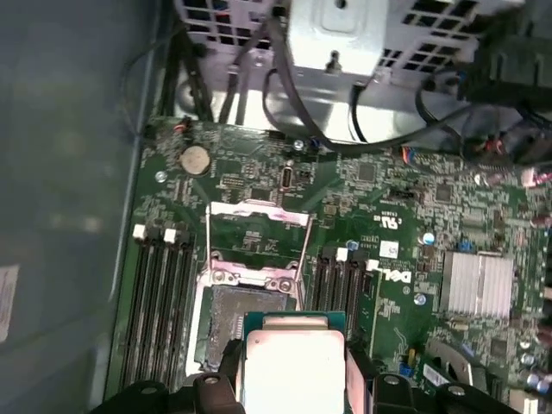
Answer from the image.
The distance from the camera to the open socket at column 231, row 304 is 24 centimeters.
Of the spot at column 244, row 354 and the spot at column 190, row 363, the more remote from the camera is the spot at column 190, row 363.
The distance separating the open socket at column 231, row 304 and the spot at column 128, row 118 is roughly 14 centimeters.
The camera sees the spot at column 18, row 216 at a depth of 13 centimeters.
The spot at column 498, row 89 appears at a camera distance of 19 centimeters.
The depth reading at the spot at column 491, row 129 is 26 centimeters.
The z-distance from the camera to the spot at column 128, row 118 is 21 centimeters.
